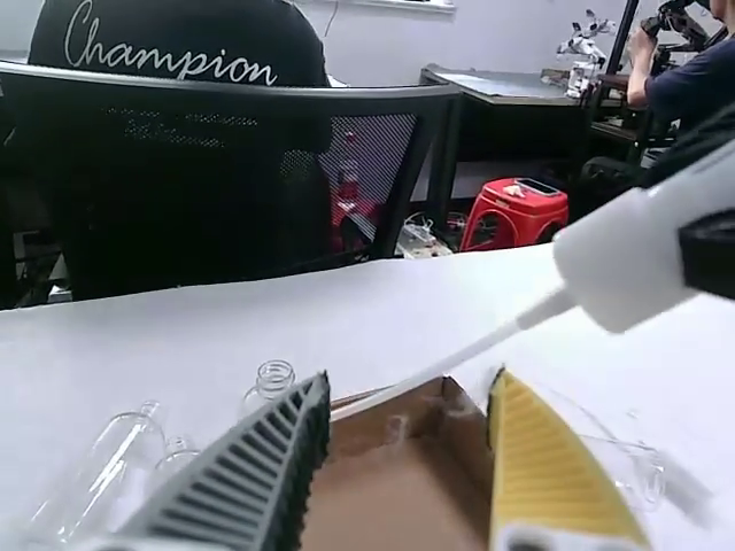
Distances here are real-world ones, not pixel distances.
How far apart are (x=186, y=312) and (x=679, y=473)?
370mm

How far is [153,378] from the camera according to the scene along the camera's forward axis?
0.352 metres

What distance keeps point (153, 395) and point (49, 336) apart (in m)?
0.094

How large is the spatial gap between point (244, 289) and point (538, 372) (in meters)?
0.247

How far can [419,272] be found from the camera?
0.494 metres

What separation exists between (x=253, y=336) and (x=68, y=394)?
0.125m

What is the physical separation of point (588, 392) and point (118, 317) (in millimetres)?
361

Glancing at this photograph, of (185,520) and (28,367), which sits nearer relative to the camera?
(185,520)

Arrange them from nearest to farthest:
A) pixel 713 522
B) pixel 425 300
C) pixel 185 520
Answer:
pixel 185 520 → pixel 713 522 → pixel 425 300

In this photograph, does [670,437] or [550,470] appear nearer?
[550,470]

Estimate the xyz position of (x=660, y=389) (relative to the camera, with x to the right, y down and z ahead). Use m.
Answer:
(0.238, 0.092, 0.413)

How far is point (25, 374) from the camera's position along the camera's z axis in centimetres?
34.0

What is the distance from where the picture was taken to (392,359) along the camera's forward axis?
0.396 meters

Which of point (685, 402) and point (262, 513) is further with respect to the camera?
point (685, 402)

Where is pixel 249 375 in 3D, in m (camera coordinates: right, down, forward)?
(-0.078, 0.072, 0.365)

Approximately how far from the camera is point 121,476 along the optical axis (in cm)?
29.3

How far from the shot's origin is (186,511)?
0.083 meters

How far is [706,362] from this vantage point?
17.71 inches

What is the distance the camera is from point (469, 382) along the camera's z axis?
0.389 m

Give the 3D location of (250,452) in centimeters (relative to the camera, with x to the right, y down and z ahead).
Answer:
(-1.9, 3.2, 9.1)

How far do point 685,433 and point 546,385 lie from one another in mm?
102

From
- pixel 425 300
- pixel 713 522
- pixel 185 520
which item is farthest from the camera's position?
pixel 425 300

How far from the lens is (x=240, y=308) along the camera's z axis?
0.419 metres
